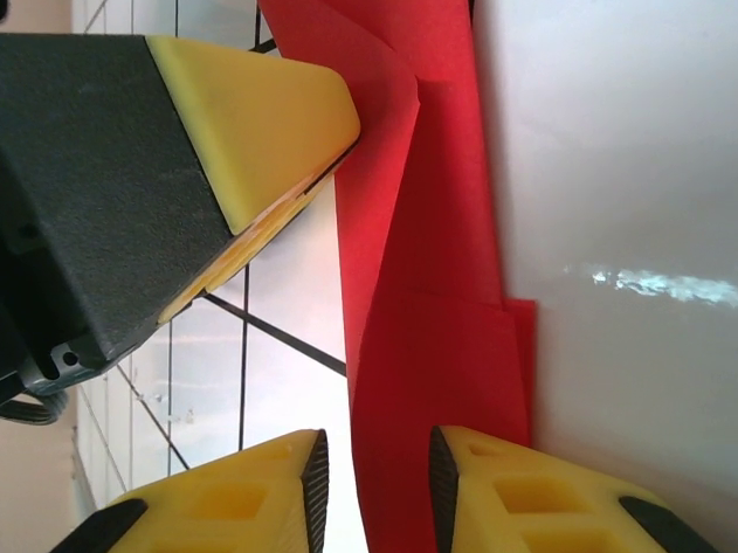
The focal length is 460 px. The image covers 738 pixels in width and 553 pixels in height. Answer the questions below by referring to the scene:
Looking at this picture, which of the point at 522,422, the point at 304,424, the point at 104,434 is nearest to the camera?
the point at 522,422

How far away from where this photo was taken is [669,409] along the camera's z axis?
6.8cm

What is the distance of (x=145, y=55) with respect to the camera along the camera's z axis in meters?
0.077

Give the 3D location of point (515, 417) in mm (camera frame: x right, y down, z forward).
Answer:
(27, 26, 85)

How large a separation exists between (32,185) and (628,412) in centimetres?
10.6

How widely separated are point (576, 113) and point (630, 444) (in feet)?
0.181

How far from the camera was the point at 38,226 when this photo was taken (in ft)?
0.262

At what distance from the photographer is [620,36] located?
7.2cm

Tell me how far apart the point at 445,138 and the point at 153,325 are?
70 millimetres

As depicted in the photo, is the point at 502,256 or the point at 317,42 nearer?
the point at 502,256

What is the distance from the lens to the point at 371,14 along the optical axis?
109mm

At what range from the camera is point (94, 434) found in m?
0.501

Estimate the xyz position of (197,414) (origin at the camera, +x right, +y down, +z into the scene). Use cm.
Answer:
(-8.8, 7.1, 23.5)

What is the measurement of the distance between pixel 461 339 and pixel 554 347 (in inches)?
0.71

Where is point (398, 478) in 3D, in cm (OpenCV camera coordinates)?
(0.7, 4.6, 10.5)

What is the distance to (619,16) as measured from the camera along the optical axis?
73 mm

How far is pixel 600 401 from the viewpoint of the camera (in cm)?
7.6

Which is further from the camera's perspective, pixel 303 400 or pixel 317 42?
pixel 303 400

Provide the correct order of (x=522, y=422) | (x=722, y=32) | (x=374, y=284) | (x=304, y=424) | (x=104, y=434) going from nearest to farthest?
(x=722, y=32) → (x=522, y=422) → (x=374, y=284) → (x=304, y=424) → (x=104, y=434)

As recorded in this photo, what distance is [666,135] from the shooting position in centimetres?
6.8

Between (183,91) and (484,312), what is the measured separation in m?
0.067

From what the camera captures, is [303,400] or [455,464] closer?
[455,464]

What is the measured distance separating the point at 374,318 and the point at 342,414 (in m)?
0.042
